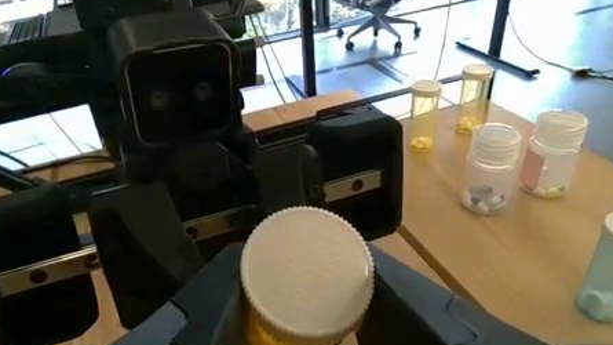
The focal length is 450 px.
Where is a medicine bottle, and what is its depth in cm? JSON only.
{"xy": [562, 126], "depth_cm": 31.7}
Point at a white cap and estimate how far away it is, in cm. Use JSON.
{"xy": [305, 261], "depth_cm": 8.8}
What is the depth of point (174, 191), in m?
0.181
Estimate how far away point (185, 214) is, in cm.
18.4
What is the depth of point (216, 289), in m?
0.079
